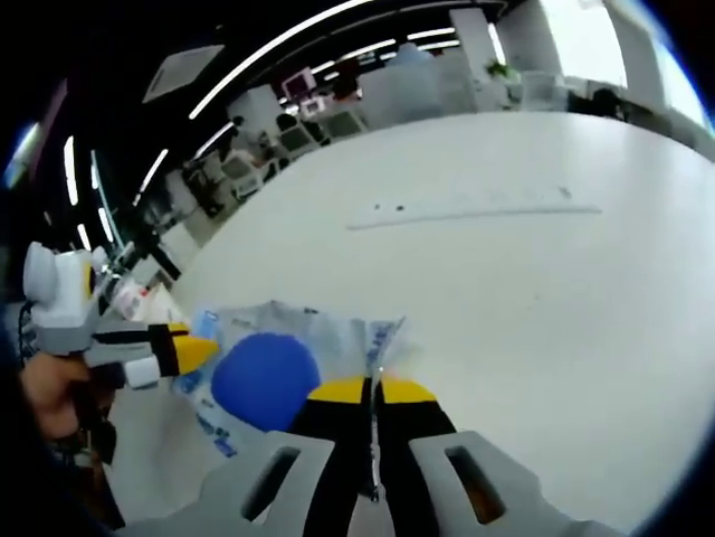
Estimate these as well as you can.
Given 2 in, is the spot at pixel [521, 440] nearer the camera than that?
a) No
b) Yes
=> a
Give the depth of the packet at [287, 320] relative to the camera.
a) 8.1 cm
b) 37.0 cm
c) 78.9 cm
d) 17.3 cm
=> d
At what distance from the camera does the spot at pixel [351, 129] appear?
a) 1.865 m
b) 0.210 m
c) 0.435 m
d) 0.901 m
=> a
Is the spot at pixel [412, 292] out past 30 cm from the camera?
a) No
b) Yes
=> a
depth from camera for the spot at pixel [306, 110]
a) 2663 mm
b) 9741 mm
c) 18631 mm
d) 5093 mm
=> a
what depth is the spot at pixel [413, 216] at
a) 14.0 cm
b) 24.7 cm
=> b
